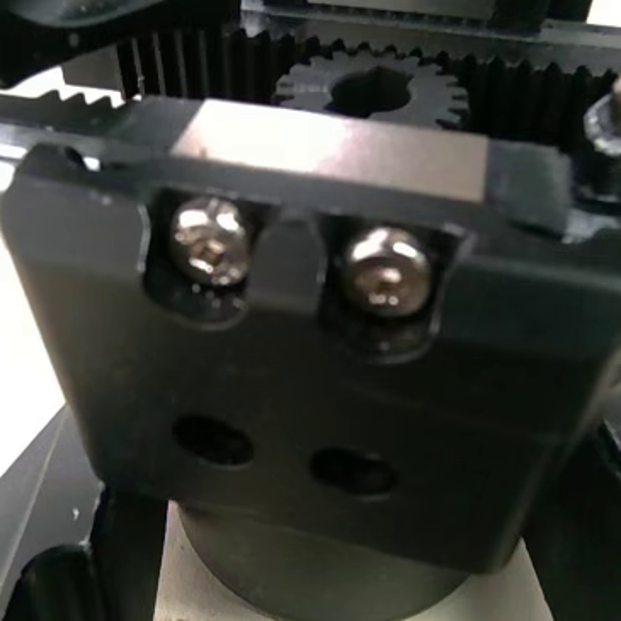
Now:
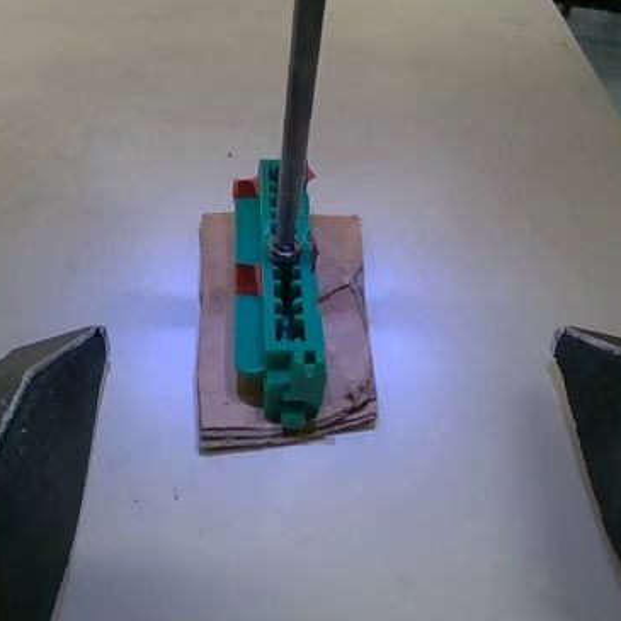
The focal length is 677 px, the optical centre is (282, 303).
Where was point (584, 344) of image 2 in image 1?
on the gripper
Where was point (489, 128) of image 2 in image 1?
out of view
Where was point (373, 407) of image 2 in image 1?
out of view
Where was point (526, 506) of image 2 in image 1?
out of view
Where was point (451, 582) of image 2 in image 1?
out of view
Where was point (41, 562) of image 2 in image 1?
on the gripper
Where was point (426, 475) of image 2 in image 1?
out of view
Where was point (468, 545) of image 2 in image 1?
out of view
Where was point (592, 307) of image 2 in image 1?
out of view
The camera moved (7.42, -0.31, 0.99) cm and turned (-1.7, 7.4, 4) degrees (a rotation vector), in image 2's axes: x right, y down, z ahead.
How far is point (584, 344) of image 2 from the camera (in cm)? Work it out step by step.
In image 1: it moves with the camera, so can't triangulate
Depth ≈ 9.4 cm
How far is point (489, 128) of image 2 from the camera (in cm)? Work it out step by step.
In image 1: out of view, so can't triangulate
Depth ≈ 16.4 cm
